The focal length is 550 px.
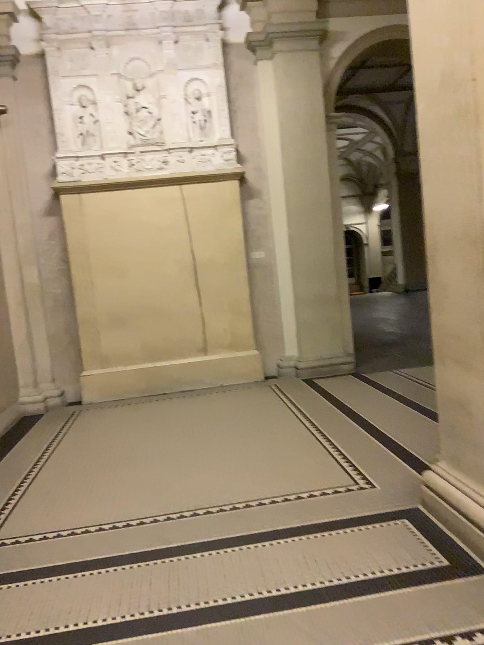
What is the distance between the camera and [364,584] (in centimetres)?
243

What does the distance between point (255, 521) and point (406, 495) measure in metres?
0.91

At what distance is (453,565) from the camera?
2498 mm

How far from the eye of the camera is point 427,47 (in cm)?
258

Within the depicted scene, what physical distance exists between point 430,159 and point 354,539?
6.29ft

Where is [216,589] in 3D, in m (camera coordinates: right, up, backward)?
(-0.11, -1.20, -2.50)

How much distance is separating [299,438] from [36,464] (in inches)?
83.3

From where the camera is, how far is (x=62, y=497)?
373 centimetres

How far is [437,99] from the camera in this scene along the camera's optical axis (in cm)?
255

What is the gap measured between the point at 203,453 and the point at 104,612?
1961 millimetres

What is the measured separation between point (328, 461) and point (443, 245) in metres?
1.88

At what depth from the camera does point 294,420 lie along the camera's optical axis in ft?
16.3

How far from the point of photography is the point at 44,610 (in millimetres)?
2472

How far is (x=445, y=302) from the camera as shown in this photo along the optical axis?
2675 mm

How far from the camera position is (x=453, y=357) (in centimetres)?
267

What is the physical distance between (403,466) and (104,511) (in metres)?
1.96

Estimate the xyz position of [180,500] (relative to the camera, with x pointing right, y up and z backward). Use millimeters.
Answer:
(-392, -1126, -3517)

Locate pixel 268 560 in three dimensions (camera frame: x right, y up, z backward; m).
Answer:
(0.13, -1.15, -2.70)
